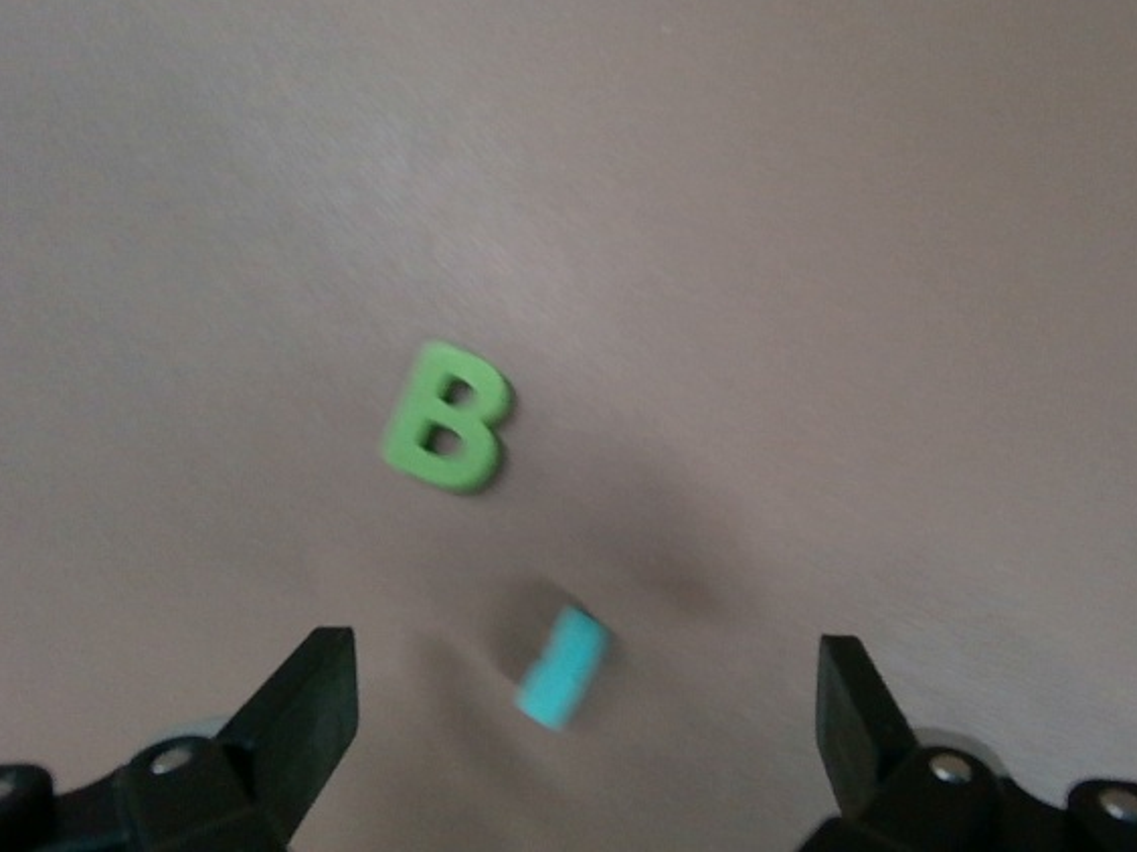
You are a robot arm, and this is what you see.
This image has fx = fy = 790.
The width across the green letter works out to 0.024 m.
